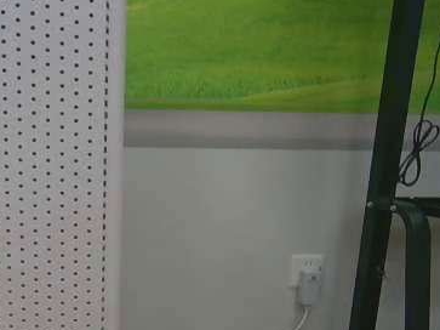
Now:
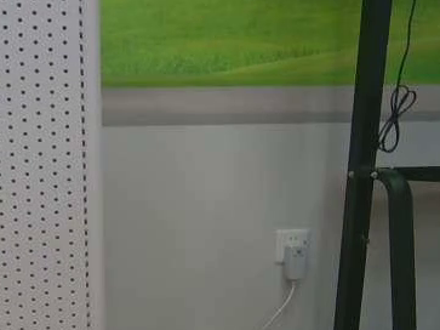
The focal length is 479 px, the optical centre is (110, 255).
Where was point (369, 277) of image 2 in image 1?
[383, 305]
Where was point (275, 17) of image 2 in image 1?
[300, 44]
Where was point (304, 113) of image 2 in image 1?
[325, 140]
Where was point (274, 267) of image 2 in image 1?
[288, 291]
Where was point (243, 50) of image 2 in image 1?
[266, 76]
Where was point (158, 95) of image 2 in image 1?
[179, 118]
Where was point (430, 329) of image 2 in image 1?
out of view
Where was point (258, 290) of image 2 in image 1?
[271, 313]
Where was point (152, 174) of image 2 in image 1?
[170, 195]
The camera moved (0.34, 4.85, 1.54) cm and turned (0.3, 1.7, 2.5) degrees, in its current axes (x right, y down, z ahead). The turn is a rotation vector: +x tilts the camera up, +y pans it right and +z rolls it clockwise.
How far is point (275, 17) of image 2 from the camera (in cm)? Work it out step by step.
In image 1: (300, 44)
Lens distortion: small
Corrected for the turn = (300, 44) rotated by (-0.3, -1.7, -2.5) degrees = (274, 42)
Shift in y = 42 - 17 = 25 px
Pixels from centre = 42 - 255 = -213 px
Depth = (focal length × move down - pixels from centre × move ahead) / shift = (479 × 4.85 - (-213) × 1.54) / 25 = (2323.15 - (-328.02)) / 25 = 2651.17 / 25 = 106.0 cm
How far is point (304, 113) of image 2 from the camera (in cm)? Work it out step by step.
In image 1: (325, 140)
Lens distortion: small
Corrected for the turn = (325, 140) rotated by (-0.3, -1.7, -2.5) degrees = (303, 135)
Shift in y = 135 - 113 = 22 px
Pixels from centre = 135 - 255 = -120 px
Depth = (focal length × move down - pixels from centre × move ahead) / shift = (479 × 4.85 - (-120) × 1.54) / 22 = (2323.15 - (-184.8)) / 22 = 2507.95 / 22 = 114.0 cm
